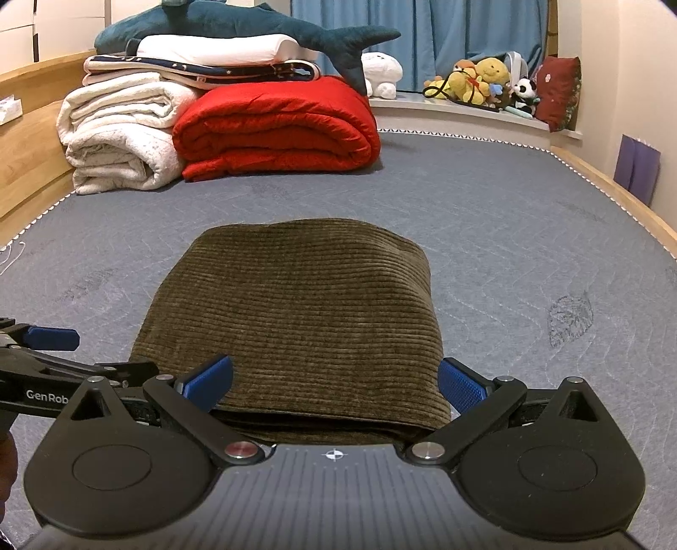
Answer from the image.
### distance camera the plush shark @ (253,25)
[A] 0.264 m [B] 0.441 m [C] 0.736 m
C

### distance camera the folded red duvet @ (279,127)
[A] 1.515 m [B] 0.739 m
B

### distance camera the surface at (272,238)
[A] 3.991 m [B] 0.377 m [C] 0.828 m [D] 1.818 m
B

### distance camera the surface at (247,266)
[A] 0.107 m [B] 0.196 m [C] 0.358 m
C

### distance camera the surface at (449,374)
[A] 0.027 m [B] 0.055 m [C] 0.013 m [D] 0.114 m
D

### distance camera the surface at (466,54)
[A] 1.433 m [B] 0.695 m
A

